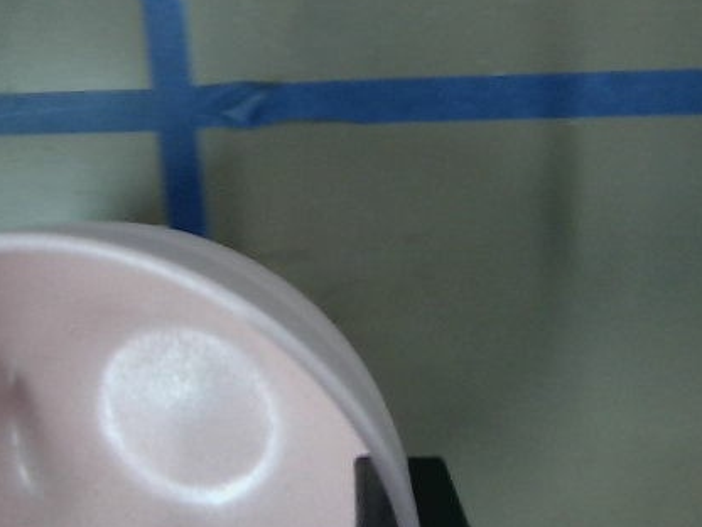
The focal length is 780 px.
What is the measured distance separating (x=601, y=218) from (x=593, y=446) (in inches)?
2.30

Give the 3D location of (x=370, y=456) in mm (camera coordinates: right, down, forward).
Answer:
(3, 35, 143)

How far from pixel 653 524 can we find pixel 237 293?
0.411ft

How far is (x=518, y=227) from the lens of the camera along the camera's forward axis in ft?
0.612

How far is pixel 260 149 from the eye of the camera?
0.187 metres

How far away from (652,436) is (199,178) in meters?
0.129

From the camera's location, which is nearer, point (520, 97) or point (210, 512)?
point (520, 97)

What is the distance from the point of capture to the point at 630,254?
0.610ft

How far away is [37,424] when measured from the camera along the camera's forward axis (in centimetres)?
19.8

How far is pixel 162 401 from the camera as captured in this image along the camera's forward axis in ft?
0.660

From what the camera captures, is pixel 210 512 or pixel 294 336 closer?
pixel 294 336

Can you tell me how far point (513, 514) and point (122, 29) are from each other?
0.510ft

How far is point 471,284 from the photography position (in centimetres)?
19.1

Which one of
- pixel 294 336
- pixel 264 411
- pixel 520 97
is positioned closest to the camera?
pixel 294 336

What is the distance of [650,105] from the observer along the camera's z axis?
176 mm

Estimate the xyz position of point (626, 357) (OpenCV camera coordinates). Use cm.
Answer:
(6.7, 2.3, 19.3)

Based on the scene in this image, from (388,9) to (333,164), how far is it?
3.8 centimetres

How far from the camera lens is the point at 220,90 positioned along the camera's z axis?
0.184 meters

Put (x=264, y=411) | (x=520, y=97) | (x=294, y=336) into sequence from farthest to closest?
(x=264, y=411)
(x=520, y=97)
(x=294, y=336)

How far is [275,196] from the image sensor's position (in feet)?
0.622

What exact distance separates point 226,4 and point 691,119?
10.9 cm

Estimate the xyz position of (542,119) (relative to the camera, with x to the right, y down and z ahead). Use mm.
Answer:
(44, -33, 179)

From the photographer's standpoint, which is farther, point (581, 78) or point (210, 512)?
point (210, 512)
